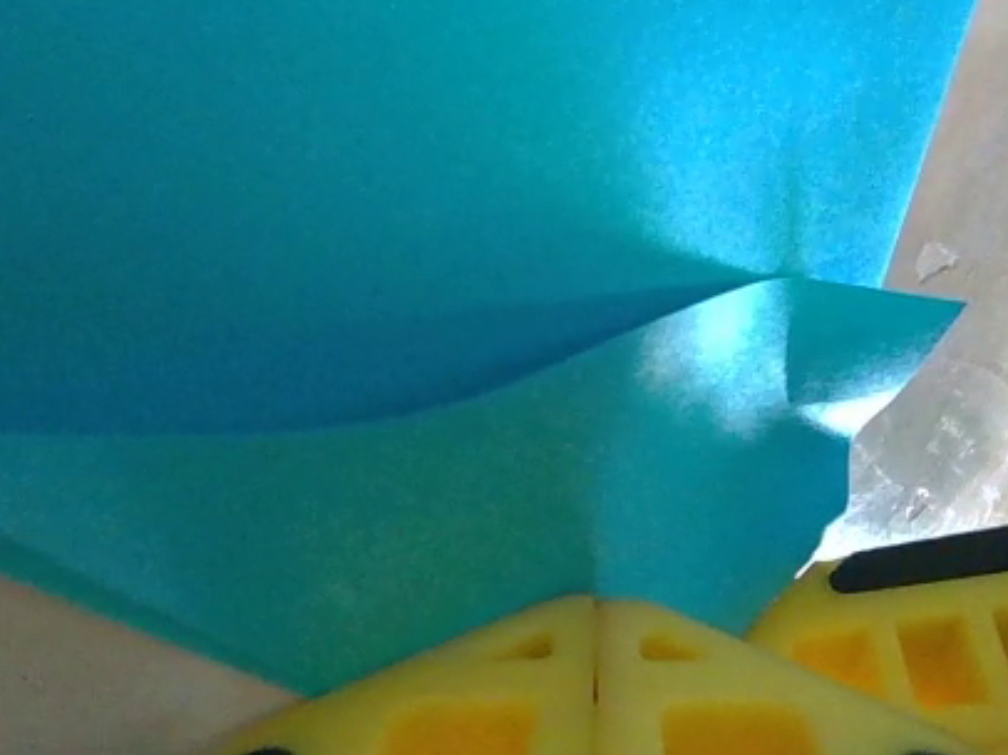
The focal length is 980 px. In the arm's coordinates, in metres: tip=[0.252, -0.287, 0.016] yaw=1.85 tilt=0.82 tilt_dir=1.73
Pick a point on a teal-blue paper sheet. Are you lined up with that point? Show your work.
Teal-blue paper sheet: pixel (373, 110)
Where the gripper would land if it went straight down: (573, 630)
Offset right in the picture ≈ -0.015 m
Offset up in the picture ≈ 0.059 m
Picture right, in the arm's axes = (cos(yaw), sin(yaw)) = (cos(1.85), sin(1.85)) = (-0.276, 0.961)
Picture up, in the arm's axes = (-sin(yaw), cos(yaw)) = (-0.961, -0.276)
Move = offset right · picture right + offset up · picture up = -0.015 · (-0.276, 0.961) + 0.059 · (-0.961, -0.276) = (-0.053, -0.031) m
Target = tip + move = (0.252, -0.287) + (-0.053, -0.031) = (0.199, -0.318) m
Length of the move = √((-0.053)² + (-0.031)²) = 0.061 m
Lined up (within 0.02 m)? 0.061 ≥ 0.02, so no
